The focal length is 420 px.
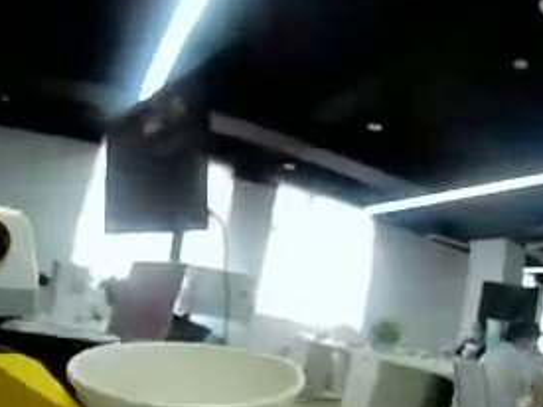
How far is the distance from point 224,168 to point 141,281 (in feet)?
14.644

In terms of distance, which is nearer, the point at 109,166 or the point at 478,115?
the point at 109,166

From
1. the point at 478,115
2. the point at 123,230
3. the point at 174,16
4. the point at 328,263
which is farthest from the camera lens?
the point at 328,263

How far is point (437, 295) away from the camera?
660.5cm

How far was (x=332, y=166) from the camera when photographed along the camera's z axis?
16.364 ft

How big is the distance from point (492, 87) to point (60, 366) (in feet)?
10.775

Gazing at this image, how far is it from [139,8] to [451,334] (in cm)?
667.6

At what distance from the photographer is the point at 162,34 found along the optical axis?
2616 millimetres

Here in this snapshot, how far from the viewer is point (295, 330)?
5.439 metres

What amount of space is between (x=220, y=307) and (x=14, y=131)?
3.356 metres

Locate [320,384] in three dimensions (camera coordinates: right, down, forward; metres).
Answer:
(0.659, 2.102, 4.645)

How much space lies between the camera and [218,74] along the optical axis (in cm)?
344.8

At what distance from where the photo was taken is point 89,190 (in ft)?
15.221

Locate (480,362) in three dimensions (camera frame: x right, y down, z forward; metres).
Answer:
(1.087, 0.728, 1.802)

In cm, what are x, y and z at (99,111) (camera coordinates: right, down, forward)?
(-172.5, -99.4, 401.2)

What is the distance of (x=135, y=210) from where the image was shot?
1051 mm

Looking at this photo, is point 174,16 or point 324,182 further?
point 324,182

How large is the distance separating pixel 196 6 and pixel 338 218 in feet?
14.326

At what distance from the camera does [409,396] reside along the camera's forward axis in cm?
364.3

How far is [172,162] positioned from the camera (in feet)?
2.956

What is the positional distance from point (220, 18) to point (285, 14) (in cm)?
45.9

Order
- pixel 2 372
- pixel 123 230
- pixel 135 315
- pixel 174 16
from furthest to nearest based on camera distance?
pixel 174 16 → pixel 123 230 → pixel 135 315 → pixel 2 372

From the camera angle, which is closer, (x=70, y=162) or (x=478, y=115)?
(x=478, y=115)
